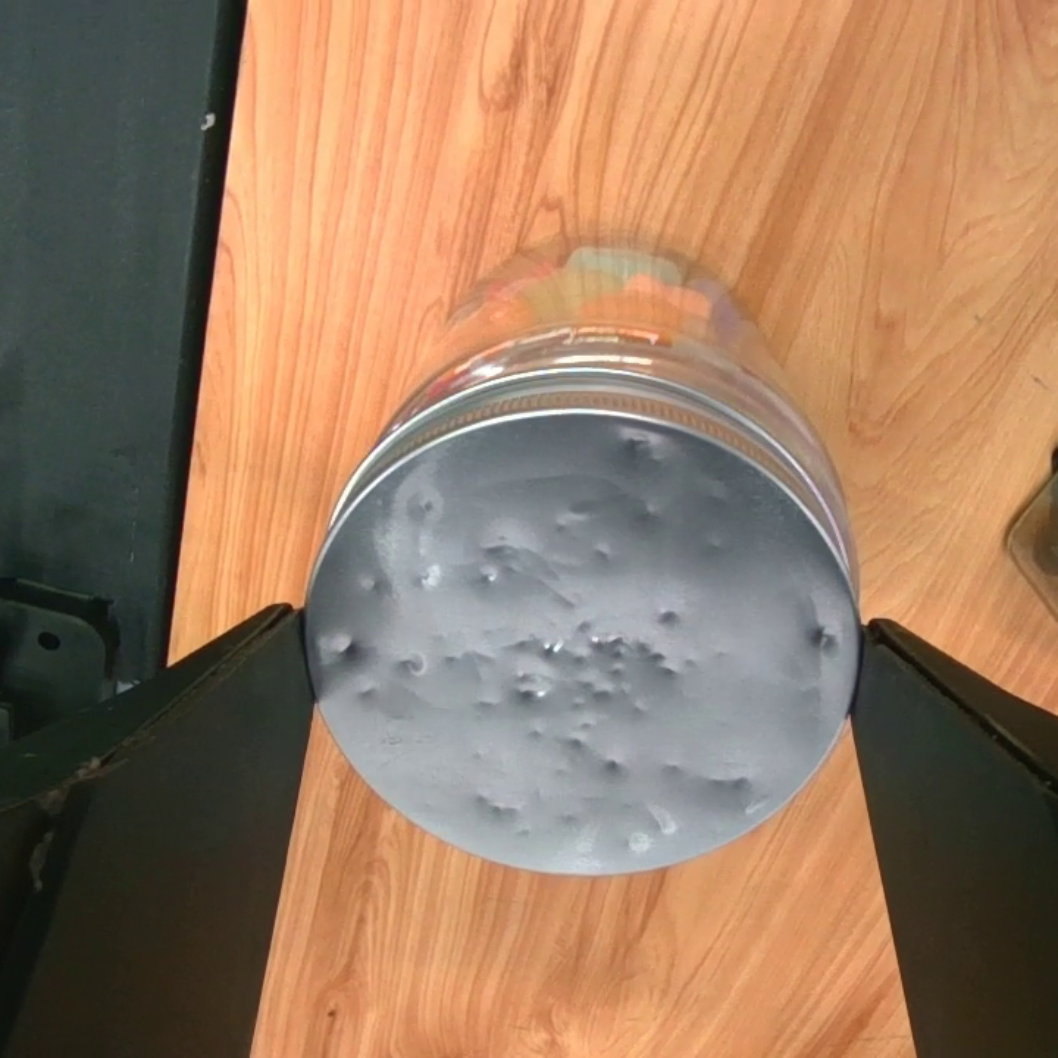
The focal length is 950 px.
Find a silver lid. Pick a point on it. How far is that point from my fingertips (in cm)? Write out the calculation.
Where the fingertips would meet: at (588, 635), depth ~ 14.9 cm
Silver lid: at (581, 619), depth ~ 13.4 cm
Forward = object depth - fingertip depth = 13.4 - 14.9 = -1.5 cm
Right of the fingertips ~ -0.1 cm
Down from the fingertips ~ -0.4 cm
Total distance = sqrt(forward**2 + right**2 + down**2) = sqrt((-1.5)**2 + (-0.1)**2 + (-0.4)**2) = 1.6 cm
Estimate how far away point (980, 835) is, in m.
0.10
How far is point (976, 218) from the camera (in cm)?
21.9
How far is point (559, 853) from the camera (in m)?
0.15
